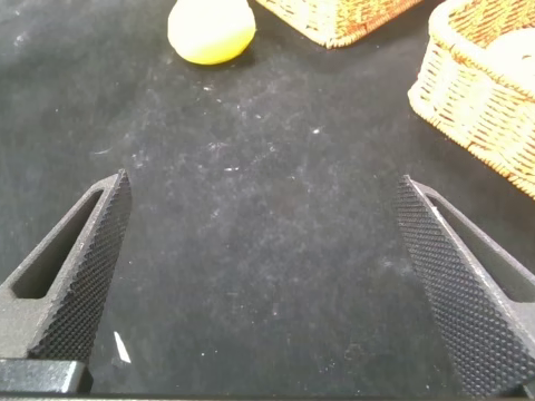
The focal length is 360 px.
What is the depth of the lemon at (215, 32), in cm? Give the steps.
Real span ≈ 8.2 cm
Opposite edges: (167, 32), (254, 32)
Apparent span = 254 - 167 = 87 px
Distance = focal length · real span / apparent span = 360 · 8.2 / 87 = 33.9 cm
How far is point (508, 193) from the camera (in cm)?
23.6
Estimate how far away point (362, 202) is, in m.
0.25
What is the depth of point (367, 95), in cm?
30.3
